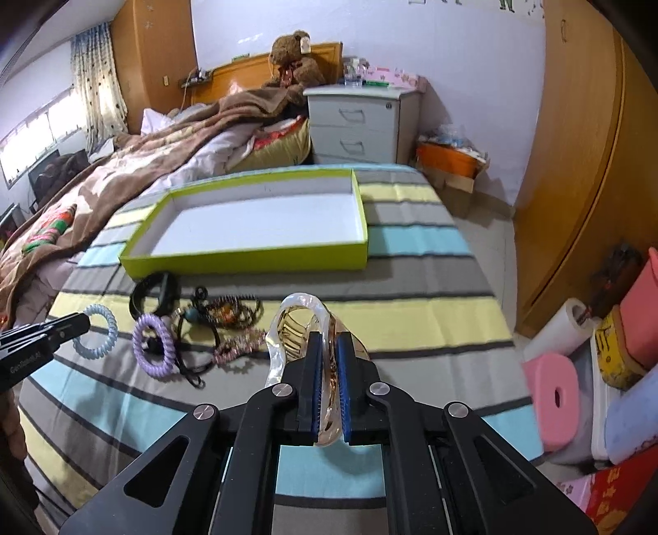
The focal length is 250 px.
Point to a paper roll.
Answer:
(564, 333)

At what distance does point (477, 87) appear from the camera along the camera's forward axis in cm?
80.4

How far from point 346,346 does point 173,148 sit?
3.743 ft

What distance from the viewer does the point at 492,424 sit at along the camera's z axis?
125mm

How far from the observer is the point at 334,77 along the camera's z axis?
1.03 meters

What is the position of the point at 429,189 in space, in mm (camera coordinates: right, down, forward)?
(149, -127, 332)

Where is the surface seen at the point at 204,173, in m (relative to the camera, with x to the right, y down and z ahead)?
(-0.364, -0.305, 0.642)

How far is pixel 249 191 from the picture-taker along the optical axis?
12.87 inches

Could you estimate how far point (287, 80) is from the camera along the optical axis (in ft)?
3.06

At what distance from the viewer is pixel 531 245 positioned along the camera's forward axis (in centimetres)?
71.3

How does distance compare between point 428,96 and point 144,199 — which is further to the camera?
point 428,96

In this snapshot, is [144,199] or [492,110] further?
[492,110]

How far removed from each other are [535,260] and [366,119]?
2.625ft

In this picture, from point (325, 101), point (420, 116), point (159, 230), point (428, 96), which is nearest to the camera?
point (159, 230)

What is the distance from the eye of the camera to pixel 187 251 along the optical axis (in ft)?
0.86

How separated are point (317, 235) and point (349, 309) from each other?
100mm

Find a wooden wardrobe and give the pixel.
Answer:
(576, 185)

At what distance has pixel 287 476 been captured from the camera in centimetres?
11.8

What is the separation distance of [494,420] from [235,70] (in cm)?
209.5
